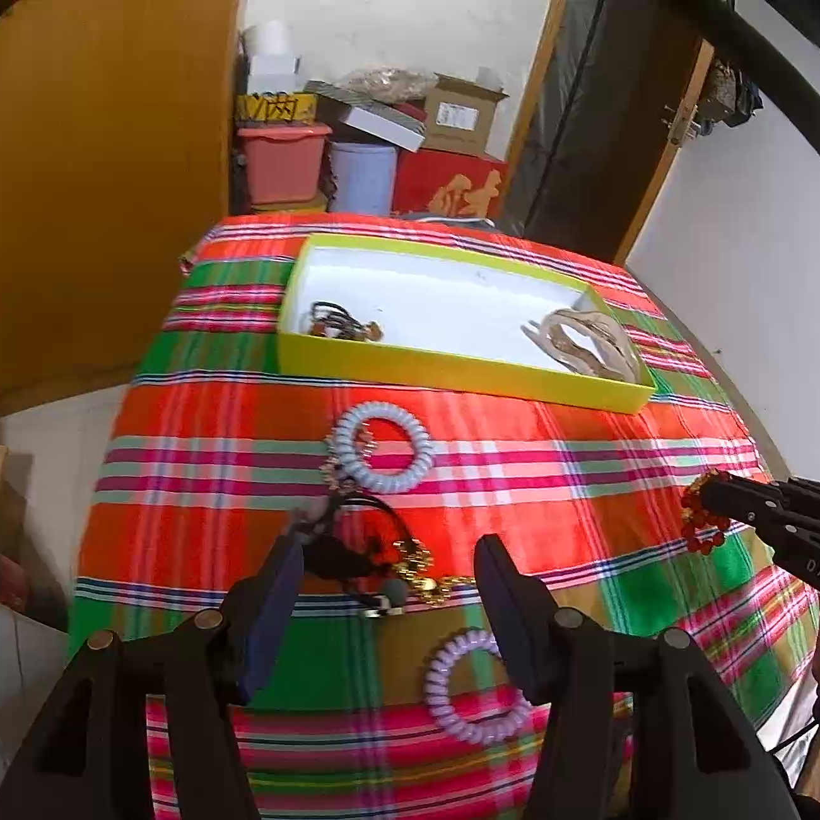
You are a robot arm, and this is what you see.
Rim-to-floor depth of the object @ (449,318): 3.0 cm
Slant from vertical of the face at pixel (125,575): 90°
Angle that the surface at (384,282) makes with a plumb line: 89°
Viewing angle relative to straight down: 43°
